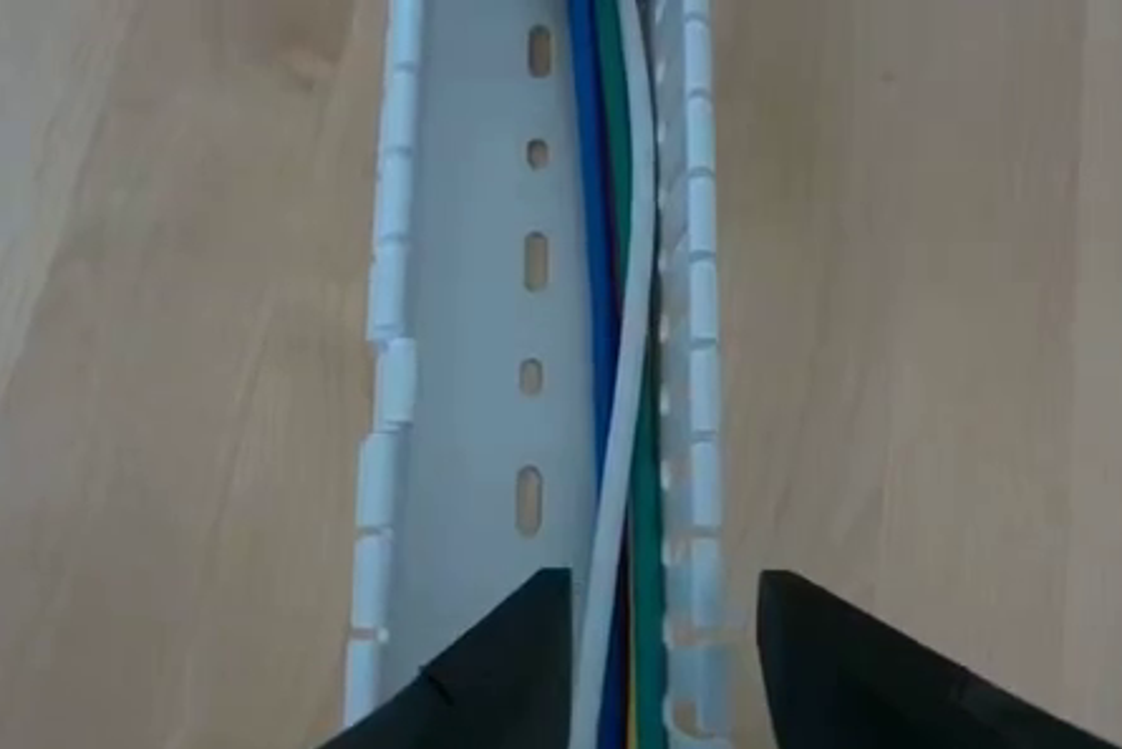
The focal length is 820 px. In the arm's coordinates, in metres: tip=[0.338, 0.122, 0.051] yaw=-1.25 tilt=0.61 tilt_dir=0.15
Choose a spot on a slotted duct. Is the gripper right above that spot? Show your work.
Slotted duct: pixel (470, 379)
Spot straight below the gripper: (637, 618)
Offset right in the image: about -0.031 m
Offset up in the image: about 0.046 m
Image right, in the arm's axes = (cos(yaw), sin(yaw)) = (cos(-1.25), sin(-1.25)) = (0.315, -0.949)
Image up, in the arm's axes = (-sin(yaw), cos(yaw)) = (0.949, 0.315)
Move = offset right * image right + offset up * image up = -0.031 * (0.315, -0.949) + 0.046 * (0.949, 0.315) = (0.034, 0.044) m
Goal = tip + move = (0.338, 0.122) + (0.034, 0.044) = (0.372, 0.166) m
Distance to move = sqrt(0.034^2 + 0.044^2) = 0.056 m
Lined up (within 0.02 m)? 0.056 >= 0.02, so no
